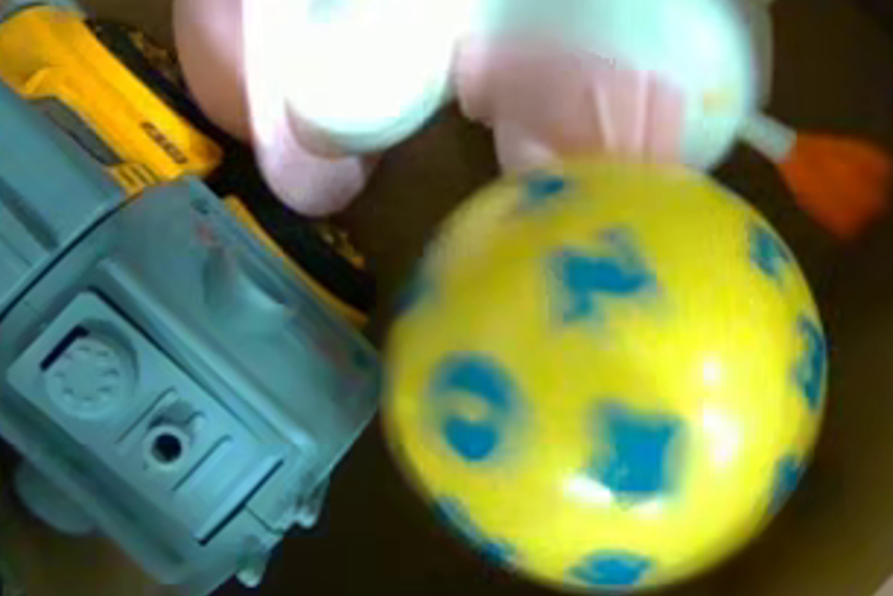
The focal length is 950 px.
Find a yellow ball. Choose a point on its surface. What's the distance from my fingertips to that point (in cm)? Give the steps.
Where the fingertips would meet: pixel (466, 560), depth ~ 9.5 cm
Yellow ball: pixel (608, 343), depth ~ 12.4 cm
Ahead = object depth - fingertip depth = 12.4 - 9.5 = 2.9 cm
Right of the fingertips ~ 1.8 cm
Down from the fingertips ~ -1.8 cm
Straight-line distance = sqrt(ahead**2 + right**2 + down**2) = sqrt(2.9**2 + 1.8**2 + (-1.8)**2) = 3.9 cm
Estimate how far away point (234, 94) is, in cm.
15.6
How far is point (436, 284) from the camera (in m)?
0.136
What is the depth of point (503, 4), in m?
0.161
